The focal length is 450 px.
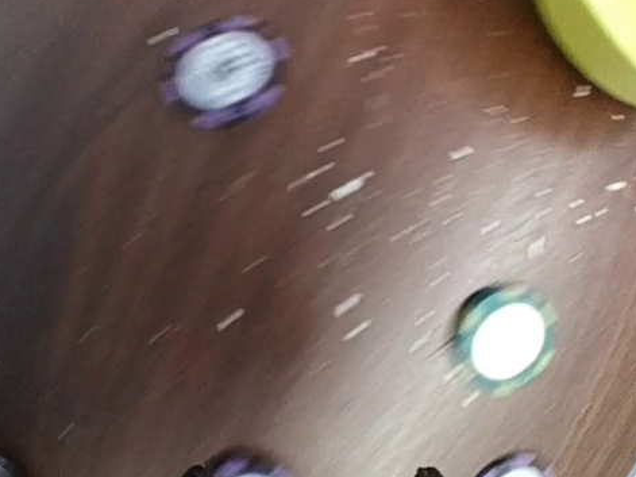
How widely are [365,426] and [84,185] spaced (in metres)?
0.139

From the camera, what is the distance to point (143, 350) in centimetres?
15.7

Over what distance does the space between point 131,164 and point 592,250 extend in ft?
0.593

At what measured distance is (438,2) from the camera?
0.515 feet

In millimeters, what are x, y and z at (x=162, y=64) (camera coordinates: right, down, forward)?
(-57, -65, 155)

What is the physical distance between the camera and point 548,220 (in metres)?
0.160

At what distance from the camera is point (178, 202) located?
156 mm

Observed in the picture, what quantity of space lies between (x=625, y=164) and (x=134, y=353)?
0.212 metres

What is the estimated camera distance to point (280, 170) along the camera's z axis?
157 millimetres

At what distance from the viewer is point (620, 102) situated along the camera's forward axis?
16.0 centimetres

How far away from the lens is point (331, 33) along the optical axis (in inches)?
6.15

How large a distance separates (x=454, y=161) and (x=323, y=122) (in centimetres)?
4.9

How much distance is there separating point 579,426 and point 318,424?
0.114 meters

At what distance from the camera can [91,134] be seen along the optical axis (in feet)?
0.507

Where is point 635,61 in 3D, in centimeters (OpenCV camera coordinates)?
(9.6, -5.4, 10.8)

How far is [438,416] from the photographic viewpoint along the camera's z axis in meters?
0.160

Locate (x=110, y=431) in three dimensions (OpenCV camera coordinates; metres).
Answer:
(-0.083, 0.076, 0.157)

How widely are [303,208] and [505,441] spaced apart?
12.3 centimetres
